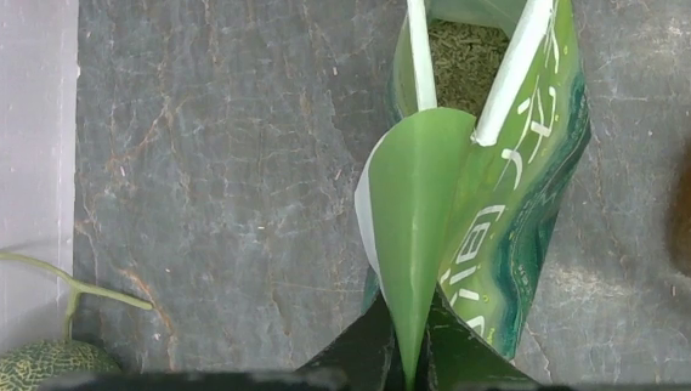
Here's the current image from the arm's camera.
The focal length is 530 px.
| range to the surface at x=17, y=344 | 20.3 inches |
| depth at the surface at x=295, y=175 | 17.2 inches |
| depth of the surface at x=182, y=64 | 18.4 inches |
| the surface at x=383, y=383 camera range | 2.8 inches |
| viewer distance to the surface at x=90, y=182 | 20.4 inches |
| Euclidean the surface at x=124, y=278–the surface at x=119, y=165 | 4.1 inches |
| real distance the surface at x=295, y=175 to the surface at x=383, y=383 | 14.5 inches |
